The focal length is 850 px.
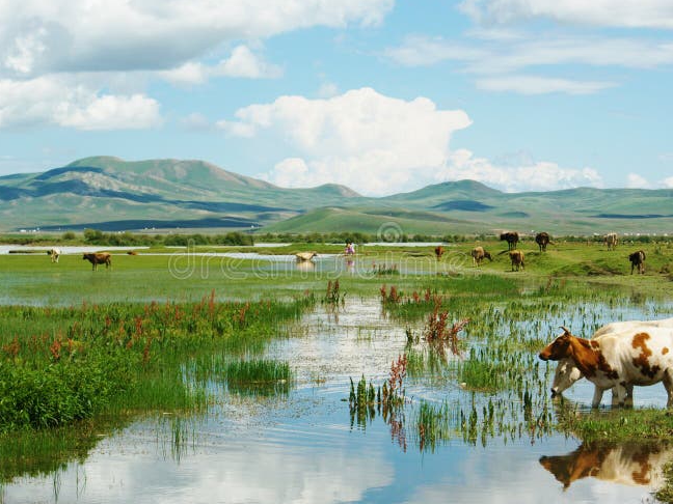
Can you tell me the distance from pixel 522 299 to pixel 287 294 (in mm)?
12485

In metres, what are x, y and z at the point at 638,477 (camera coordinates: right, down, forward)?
(4.66, 3.49, 13.18)

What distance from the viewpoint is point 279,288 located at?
49682 mm

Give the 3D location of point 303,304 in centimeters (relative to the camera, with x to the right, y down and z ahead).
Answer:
(-154, 246, 3983)

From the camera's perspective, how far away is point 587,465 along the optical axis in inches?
550

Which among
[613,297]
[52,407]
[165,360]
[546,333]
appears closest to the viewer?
[52,407]

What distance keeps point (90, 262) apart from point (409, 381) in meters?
59.2

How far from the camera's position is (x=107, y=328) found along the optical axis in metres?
26.2

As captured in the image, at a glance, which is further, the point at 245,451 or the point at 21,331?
the point at 21,331

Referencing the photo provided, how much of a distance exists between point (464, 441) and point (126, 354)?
1025 cm

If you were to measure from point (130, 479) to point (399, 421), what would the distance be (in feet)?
19.3

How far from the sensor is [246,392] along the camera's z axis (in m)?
20.0

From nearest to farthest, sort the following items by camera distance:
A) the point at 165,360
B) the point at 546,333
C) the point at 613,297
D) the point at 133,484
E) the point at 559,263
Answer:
1. the point at 133,484
2. the point at 165,360
3. the point at 546,333
4. the point at 613,297
5. the point at 559,263

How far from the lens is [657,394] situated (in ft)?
63.3

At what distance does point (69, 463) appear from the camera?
14252 millimetres

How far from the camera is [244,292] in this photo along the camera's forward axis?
150ft

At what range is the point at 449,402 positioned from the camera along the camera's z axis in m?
18.8

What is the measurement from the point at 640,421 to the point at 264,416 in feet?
24.2

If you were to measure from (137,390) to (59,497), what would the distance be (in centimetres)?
630

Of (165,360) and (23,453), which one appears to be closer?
(23,453)

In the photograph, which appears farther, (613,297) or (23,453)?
(613,297)

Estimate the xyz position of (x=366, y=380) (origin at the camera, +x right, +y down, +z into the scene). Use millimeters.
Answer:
(749, 3252, 21534)

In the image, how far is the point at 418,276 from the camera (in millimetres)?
62559
